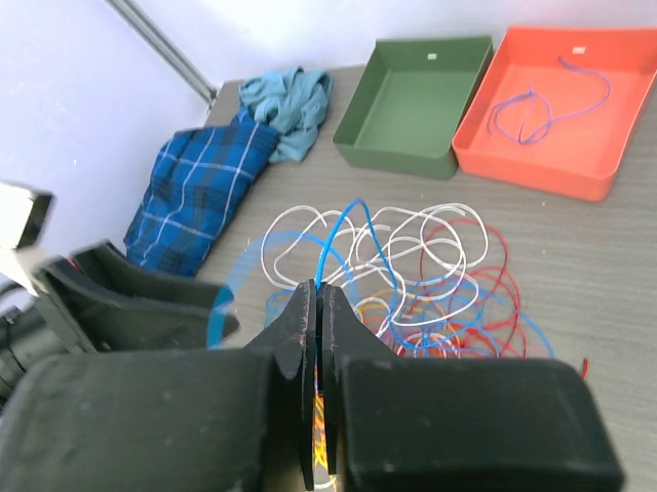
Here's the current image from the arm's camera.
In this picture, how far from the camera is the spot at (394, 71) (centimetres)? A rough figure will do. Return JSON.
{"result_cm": 68}
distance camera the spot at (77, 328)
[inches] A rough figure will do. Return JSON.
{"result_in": 9}
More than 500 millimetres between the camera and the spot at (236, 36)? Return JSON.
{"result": true}
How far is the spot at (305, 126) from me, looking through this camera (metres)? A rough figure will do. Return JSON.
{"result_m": 0.69}
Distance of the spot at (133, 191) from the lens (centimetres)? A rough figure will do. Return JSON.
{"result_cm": 82}
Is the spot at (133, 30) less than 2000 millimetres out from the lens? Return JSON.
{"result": true}
